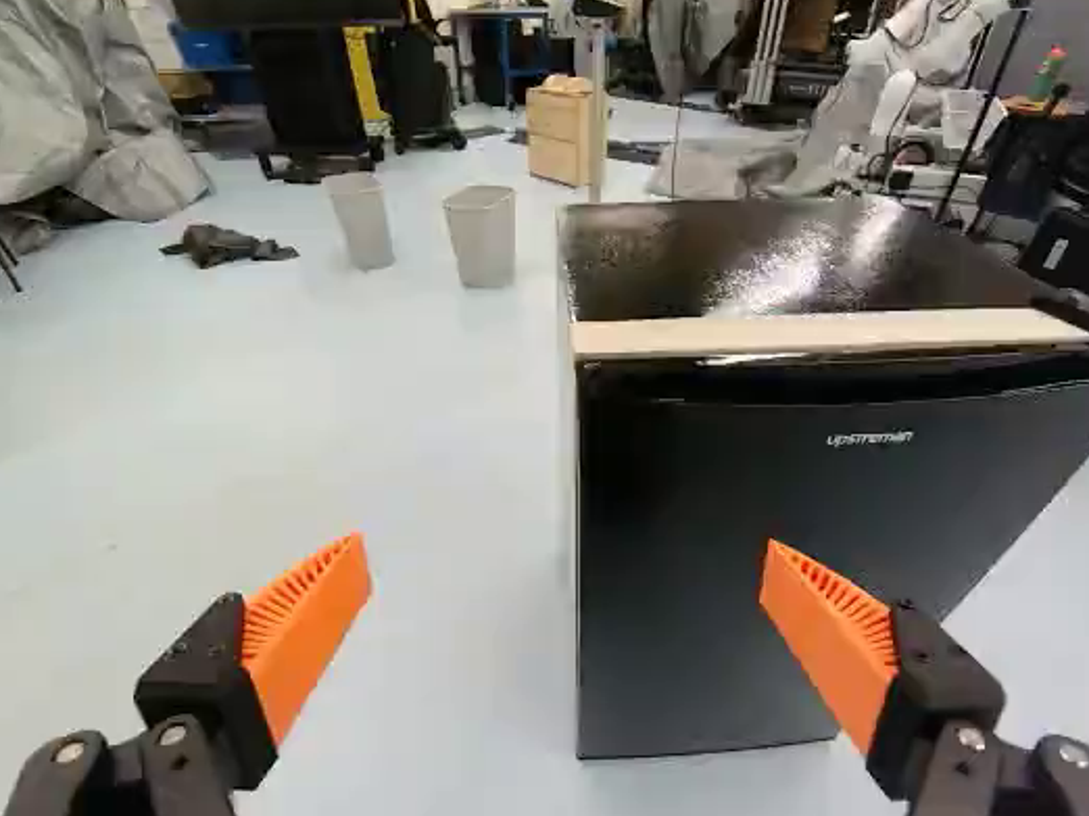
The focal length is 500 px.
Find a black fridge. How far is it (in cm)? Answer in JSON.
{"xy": [687, 543], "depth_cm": 48.3}
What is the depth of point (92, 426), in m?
1.568
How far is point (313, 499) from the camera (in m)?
1.336
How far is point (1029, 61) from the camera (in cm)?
239.6
